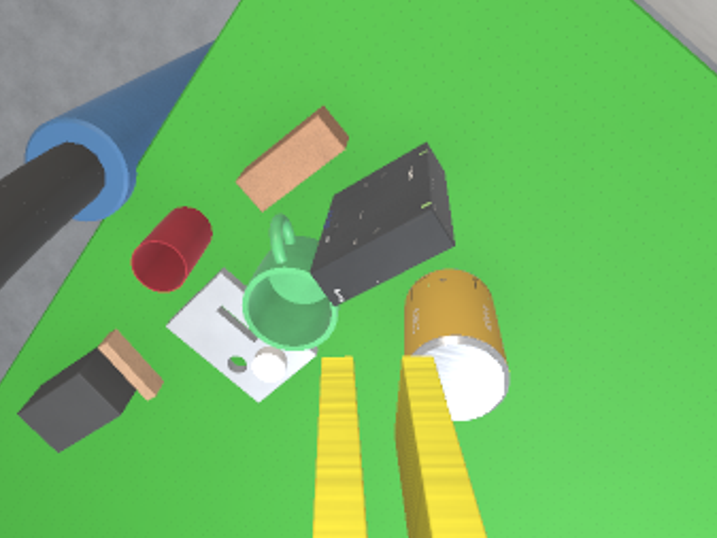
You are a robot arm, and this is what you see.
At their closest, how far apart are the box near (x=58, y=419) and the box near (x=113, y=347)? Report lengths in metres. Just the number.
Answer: 0.014
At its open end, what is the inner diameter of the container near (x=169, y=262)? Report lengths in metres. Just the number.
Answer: 0.042
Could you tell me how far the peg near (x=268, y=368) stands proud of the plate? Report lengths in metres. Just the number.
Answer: 0.012
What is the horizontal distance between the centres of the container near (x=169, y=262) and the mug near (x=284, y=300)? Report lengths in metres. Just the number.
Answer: 0.106
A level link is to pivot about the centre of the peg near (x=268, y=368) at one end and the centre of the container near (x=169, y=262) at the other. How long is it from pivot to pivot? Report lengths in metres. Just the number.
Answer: 0.142
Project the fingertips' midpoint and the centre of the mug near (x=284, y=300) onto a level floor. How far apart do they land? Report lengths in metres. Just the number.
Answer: 0.204
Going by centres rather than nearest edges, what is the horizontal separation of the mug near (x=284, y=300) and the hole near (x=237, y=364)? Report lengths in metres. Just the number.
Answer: 0.114
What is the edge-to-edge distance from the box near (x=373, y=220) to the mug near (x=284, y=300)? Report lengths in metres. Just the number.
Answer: 0.026
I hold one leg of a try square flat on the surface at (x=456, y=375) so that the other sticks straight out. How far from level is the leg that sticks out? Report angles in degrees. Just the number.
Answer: 90
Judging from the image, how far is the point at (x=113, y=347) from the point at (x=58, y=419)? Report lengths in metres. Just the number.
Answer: 0.092
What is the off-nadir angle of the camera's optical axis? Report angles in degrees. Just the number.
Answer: 27
